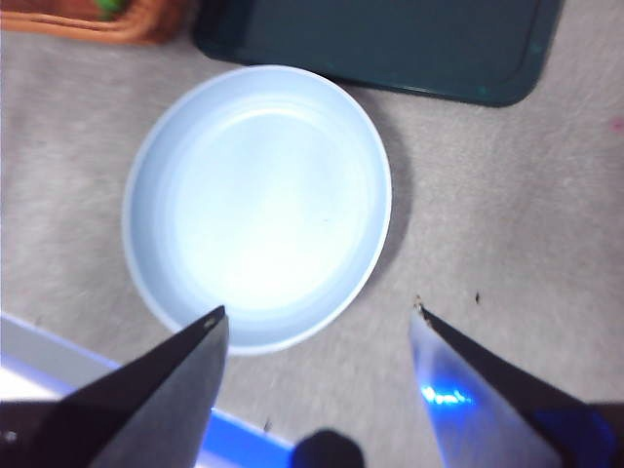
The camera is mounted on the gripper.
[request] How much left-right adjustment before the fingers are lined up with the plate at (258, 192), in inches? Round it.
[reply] 2 inches to the left.
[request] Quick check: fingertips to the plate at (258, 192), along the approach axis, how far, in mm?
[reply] 202 millimeters.
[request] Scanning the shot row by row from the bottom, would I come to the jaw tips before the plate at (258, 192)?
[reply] Yes.
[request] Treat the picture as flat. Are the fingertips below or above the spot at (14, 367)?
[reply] Above.
